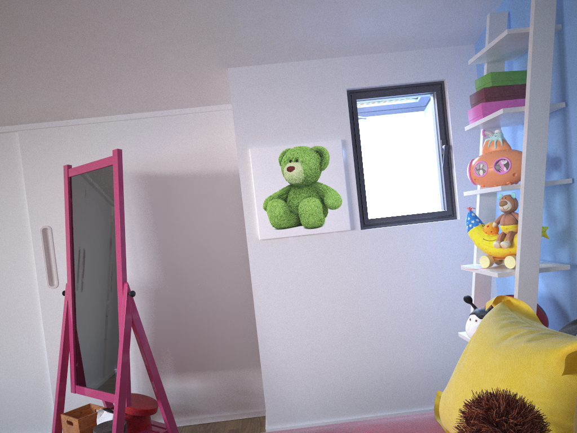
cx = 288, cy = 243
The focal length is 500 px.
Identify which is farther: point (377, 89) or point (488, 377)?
point (377, 89)

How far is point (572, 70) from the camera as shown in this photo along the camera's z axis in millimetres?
1717

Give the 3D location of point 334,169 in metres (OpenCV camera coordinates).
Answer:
(0.22, -0.36, 2.42)

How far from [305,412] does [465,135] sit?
158 centimetres

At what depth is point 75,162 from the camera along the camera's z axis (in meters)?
2.74

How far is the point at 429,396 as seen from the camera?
2.50 meters

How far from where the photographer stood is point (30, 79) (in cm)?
230

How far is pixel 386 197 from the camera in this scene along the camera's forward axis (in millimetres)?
2513

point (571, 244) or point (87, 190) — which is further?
point (87, 190)

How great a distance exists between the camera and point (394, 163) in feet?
8.23

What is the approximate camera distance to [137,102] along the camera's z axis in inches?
103

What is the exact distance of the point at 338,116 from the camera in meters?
2.43

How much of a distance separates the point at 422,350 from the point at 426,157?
3.18 feet

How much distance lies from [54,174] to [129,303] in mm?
1031

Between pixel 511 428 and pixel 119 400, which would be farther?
pixel 119 400

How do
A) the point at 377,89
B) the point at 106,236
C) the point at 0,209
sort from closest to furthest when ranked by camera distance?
the point at 106,236 < the point at 377,89 < the point at 0,209

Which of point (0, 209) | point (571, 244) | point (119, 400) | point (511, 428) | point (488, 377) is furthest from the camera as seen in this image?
point (0, 209)

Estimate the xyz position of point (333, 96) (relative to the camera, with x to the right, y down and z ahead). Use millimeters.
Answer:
(220, -717, 2421)

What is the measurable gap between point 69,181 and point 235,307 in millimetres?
1089

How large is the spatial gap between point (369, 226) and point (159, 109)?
130 cm

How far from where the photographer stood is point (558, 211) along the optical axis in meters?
1.89

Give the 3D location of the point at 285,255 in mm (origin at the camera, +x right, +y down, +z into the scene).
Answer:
(-12, 57, 2442)

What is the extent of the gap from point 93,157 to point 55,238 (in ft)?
1.63
